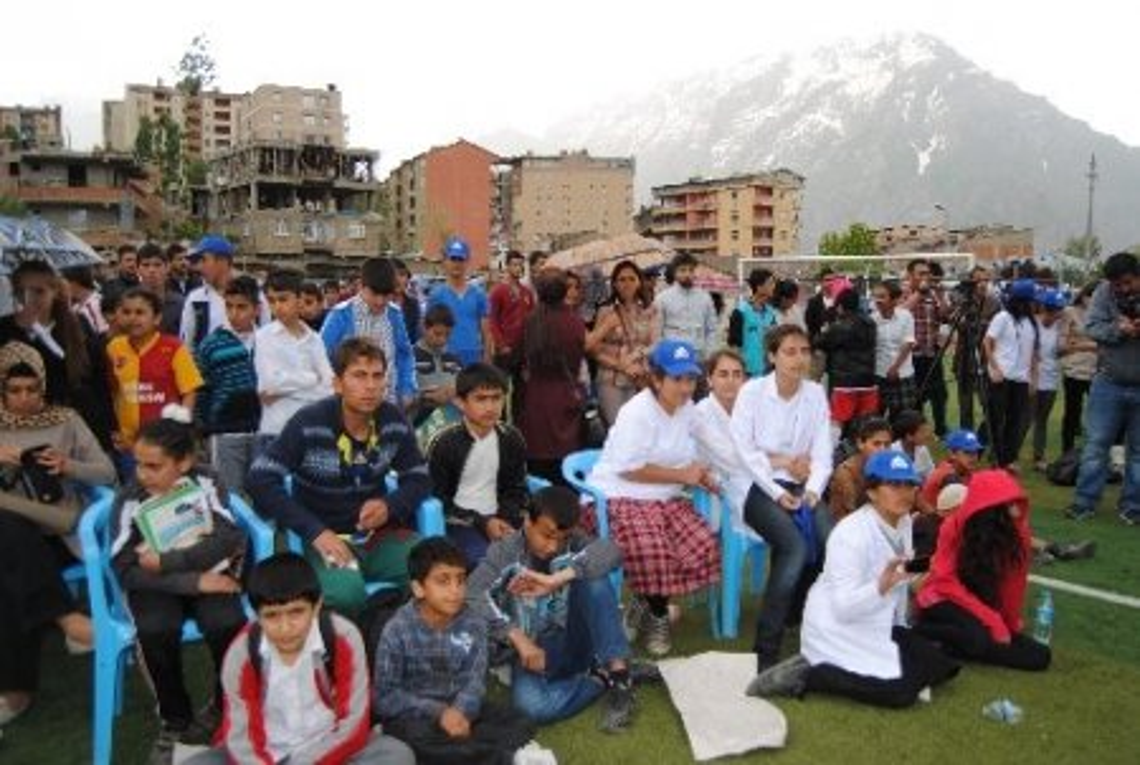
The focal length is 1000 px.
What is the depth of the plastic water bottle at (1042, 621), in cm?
485.9
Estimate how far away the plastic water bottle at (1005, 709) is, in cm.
410.9
